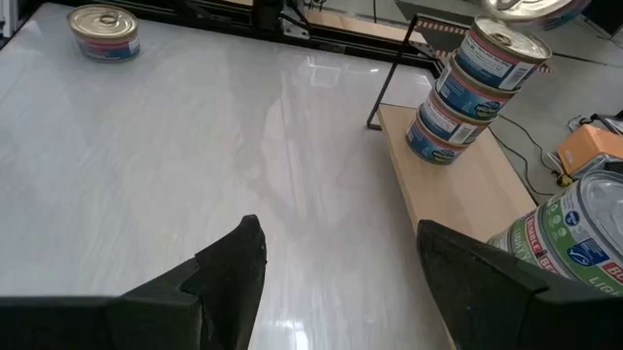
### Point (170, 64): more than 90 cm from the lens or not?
no

